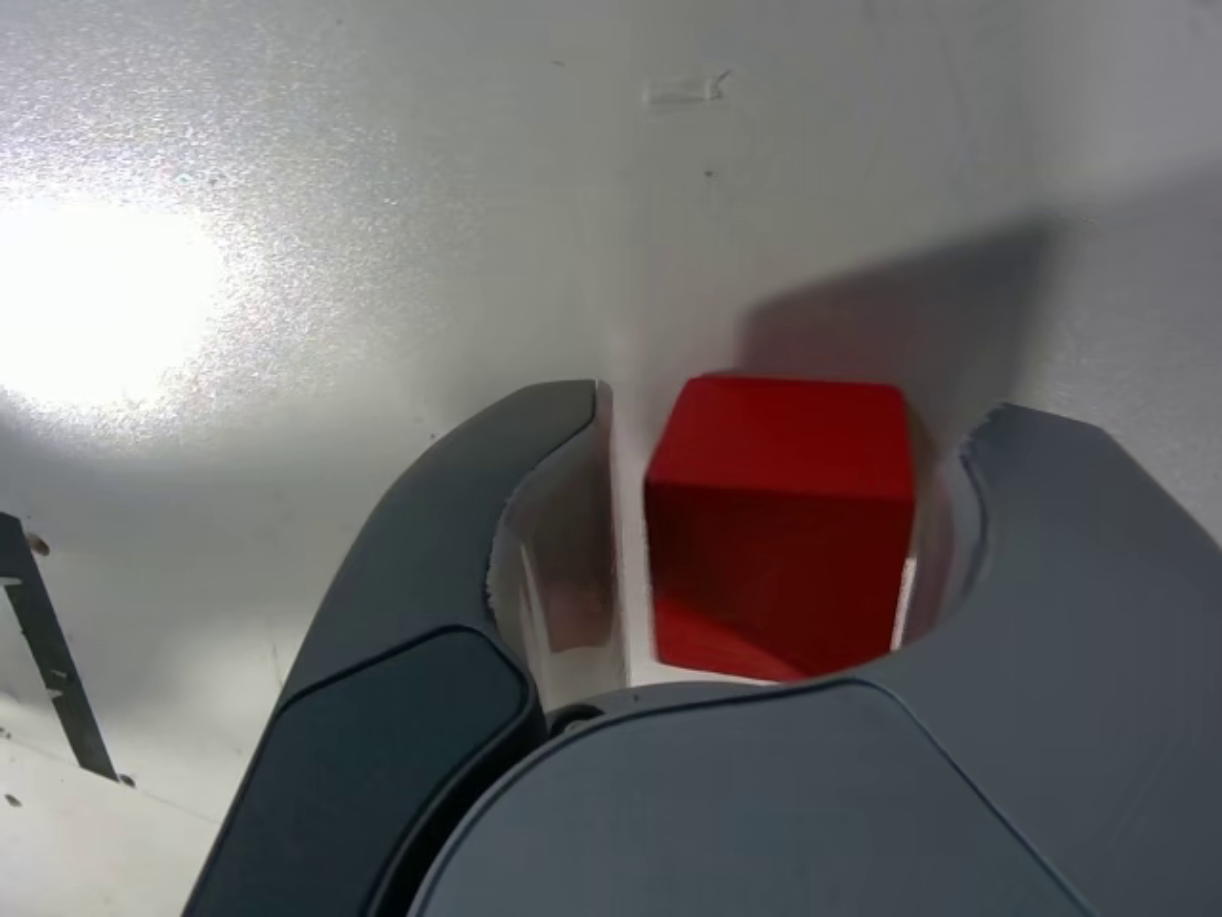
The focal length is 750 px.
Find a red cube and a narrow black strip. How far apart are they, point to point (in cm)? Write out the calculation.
Red cube: pixel (778, 482), depth ≈ 10.6 cm
Narrow black strip: pixel (79, 717), depth ≈ 30.3 cm
Gap across the image ≈ 26.1 cm
Depth gap = 30.3 − 10.6 = 19.7 cm
Total distance = √(gap across the image² + depth gap²) = √(26.1² + 19.7²) = 32.7 cm
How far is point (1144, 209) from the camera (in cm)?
10.9
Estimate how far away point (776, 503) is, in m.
0.105
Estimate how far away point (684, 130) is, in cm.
12.2
